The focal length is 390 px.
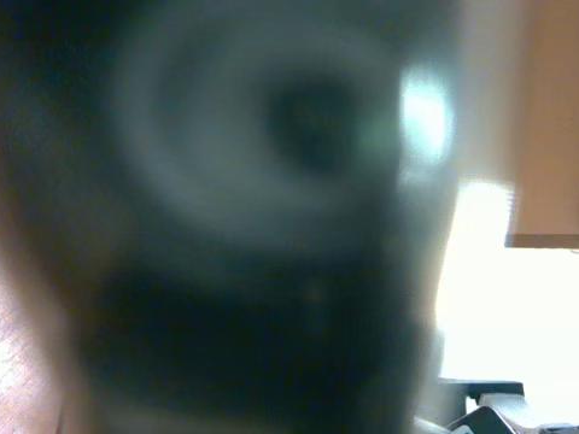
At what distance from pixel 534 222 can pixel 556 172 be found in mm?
116

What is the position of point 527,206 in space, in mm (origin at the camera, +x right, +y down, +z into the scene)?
(529, -23, 823)

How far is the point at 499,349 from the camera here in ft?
7.147

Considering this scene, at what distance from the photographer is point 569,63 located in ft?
2.325

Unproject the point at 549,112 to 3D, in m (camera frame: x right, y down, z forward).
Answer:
(0.532, -0.214, 0.754)

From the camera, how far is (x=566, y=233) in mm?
825

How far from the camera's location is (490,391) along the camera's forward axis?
19.52 inches

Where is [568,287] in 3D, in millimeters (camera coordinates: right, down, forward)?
(1545, 391, 2025)

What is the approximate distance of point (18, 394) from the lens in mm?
352

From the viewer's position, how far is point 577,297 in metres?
2.036

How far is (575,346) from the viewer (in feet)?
6.943

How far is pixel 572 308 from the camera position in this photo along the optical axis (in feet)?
6.727

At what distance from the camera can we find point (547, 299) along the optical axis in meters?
2.051
